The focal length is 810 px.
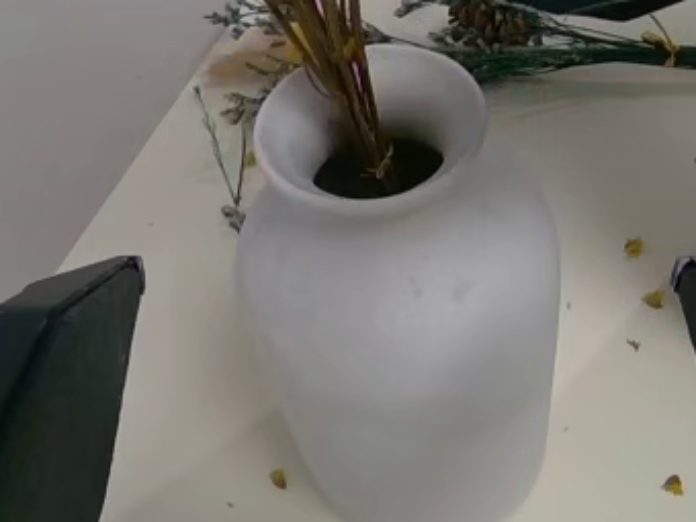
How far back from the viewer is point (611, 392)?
0.267 m

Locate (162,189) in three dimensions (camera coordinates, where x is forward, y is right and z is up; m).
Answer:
(0.355, -0.082, 0.032)

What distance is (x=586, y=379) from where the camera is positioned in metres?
0.271

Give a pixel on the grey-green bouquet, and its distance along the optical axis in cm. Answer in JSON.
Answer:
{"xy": [576, 56], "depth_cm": 35.5}

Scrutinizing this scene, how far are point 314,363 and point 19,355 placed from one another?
11.2 centimetres

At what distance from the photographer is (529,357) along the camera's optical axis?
0.190m

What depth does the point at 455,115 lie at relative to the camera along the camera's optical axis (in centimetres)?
16.6

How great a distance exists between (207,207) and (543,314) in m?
0.193

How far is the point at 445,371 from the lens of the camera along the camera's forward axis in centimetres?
17.8

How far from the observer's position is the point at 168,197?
1.152ft

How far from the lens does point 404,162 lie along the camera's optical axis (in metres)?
0.176

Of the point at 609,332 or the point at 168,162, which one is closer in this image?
the point at 609,332

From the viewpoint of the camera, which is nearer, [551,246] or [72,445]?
[72,445]

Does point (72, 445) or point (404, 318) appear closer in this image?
point (72, 445)

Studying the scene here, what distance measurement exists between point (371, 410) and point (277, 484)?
94 mm

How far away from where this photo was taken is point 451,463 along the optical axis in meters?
0.207

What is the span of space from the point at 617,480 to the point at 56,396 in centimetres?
21.6

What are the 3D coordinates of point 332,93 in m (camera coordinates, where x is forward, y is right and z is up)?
(0.167, -0.003, 0.035)
